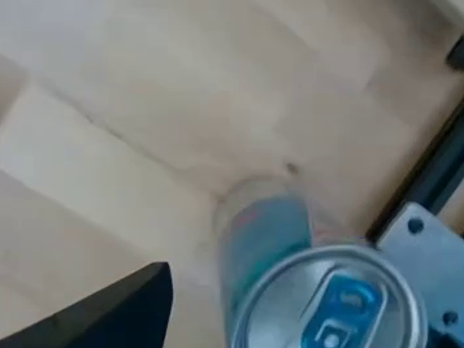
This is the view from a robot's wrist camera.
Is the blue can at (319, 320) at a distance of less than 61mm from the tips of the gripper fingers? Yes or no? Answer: Yes.
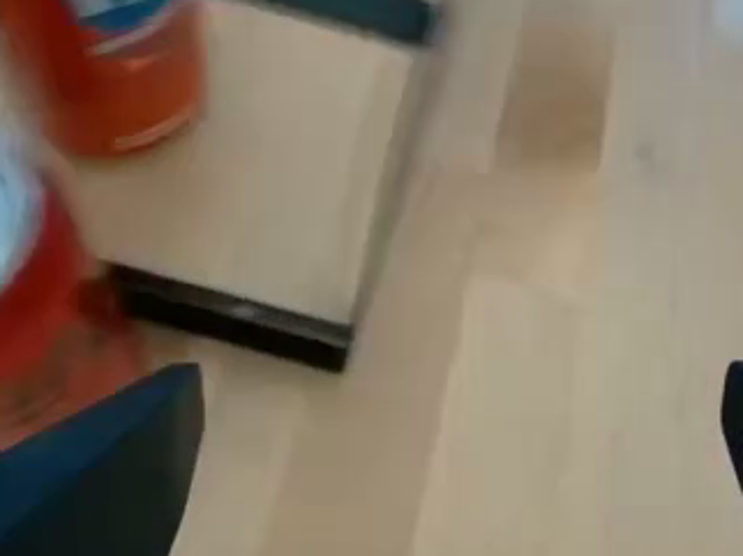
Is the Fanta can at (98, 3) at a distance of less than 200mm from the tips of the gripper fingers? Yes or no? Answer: Yes.
